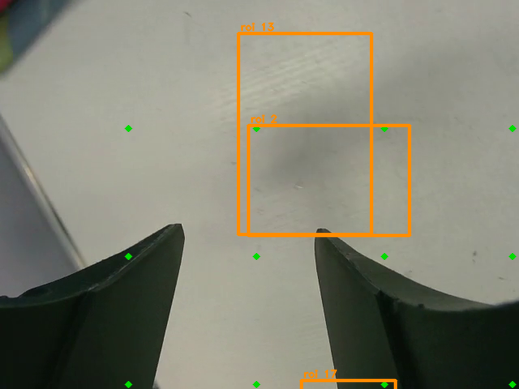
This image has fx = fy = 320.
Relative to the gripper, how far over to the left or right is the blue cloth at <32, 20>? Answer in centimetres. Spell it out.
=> Left seventeen centimetres.
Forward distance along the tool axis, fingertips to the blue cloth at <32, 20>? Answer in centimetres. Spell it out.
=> Eighteen centimetres.
